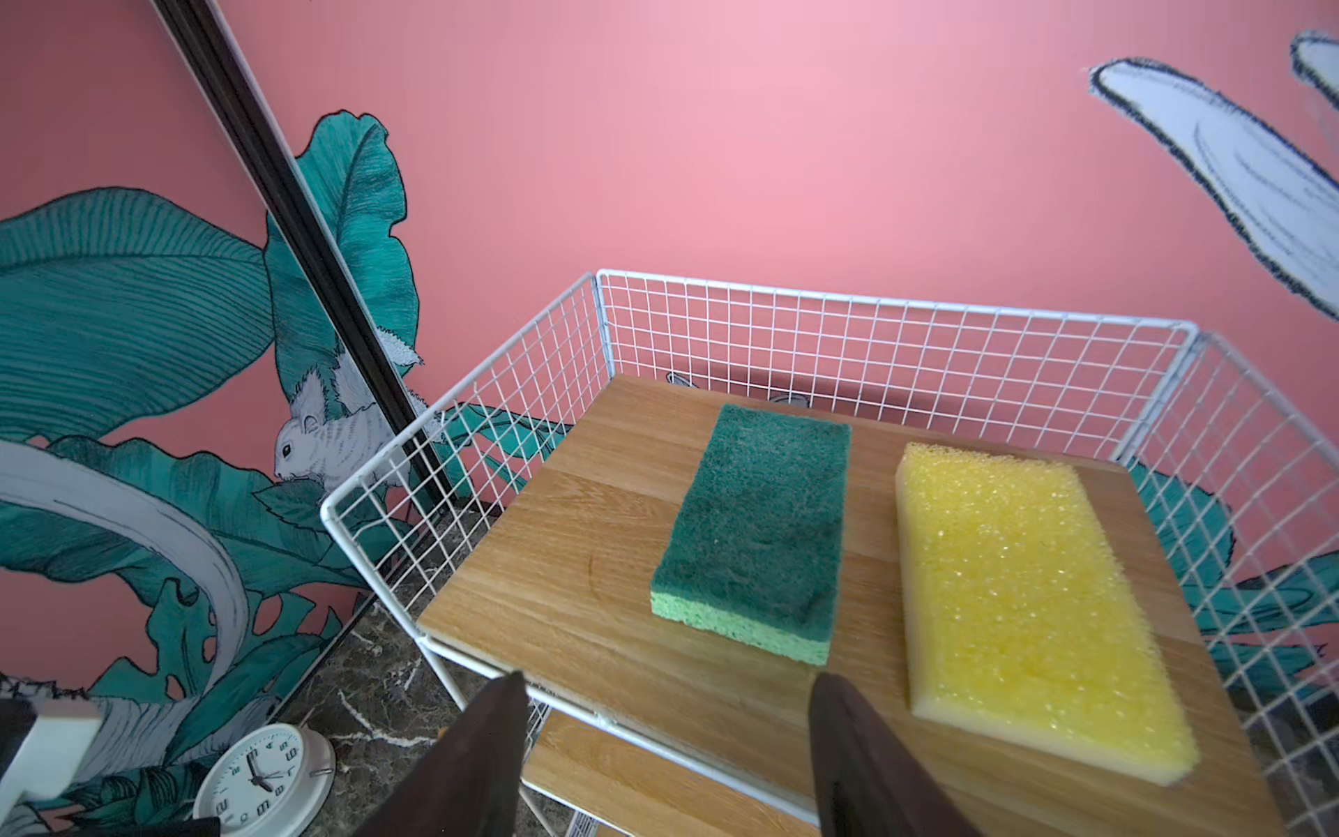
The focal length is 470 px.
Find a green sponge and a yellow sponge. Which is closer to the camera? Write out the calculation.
Green sponge: at (761, 527), depth ≈ 19.8 cm
Yellow sponge: at (1015, 609), depth ≈ 16.3 cm
Comparison: 16.3 < 19.8
Answer: yellow sponge
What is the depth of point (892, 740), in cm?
7.5
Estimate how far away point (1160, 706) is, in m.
0.136
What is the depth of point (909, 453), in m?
0.224
